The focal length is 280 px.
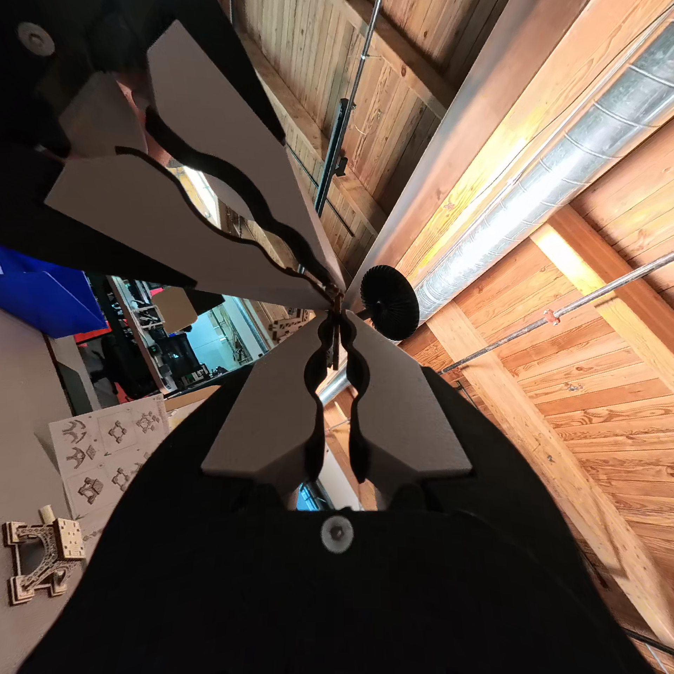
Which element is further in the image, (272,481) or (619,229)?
(619,229)

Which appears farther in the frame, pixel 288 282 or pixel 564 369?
pixel 564 369

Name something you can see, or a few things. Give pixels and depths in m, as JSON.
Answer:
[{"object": "grey tabletop", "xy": [25, 401], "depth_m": 0.455}, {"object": "black round finned lamp", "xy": [389, 304], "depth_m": 1.408}]

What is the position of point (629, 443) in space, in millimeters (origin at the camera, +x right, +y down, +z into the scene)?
(2266, 821, 2187)

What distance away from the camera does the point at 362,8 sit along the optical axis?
92.91 inches

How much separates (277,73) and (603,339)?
4.850m

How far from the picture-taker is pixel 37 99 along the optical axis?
67 mm

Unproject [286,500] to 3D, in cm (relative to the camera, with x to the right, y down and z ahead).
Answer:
(-1.3, 4.4, 7.6)

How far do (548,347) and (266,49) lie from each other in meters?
5.024

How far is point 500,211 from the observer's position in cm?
152.5

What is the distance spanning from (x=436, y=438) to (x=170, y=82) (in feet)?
0.401

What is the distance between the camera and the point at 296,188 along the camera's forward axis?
107mm

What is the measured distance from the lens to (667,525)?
220.3 cm

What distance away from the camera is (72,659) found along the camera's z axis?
38 mm

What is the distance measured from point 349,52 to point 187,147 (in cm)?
387.7

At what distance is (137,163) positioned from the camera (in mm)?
80

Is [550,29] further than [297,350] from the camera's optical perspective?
Yes

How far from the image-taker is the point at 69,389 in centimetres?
61.6
